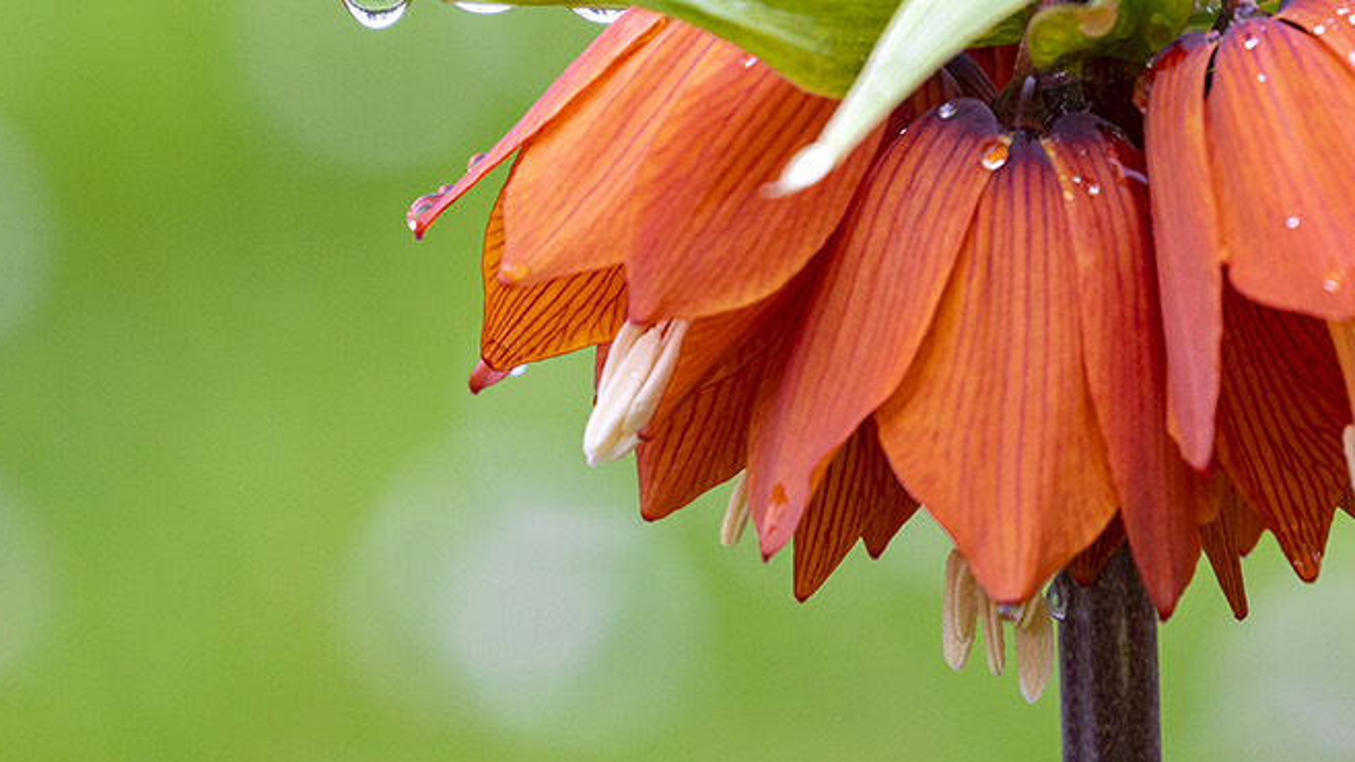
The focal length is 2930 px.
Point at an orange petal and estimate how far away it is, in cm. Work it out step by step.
Location: (1129, 355)
Edges: (1082, 116), (1174, 608)
Size in pixels = √((1174 - 1082)² + (608 - 116)²) = 501 px
Real size ≈ 5.1 cm
Depth = focal length · real size / size in pixels = 2930 · 5.1 / 501 = 29.8 cm
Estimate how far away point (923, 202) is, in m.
0.304
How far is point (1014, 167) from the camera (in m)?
0.305
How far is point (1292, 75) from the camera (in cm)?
29.5
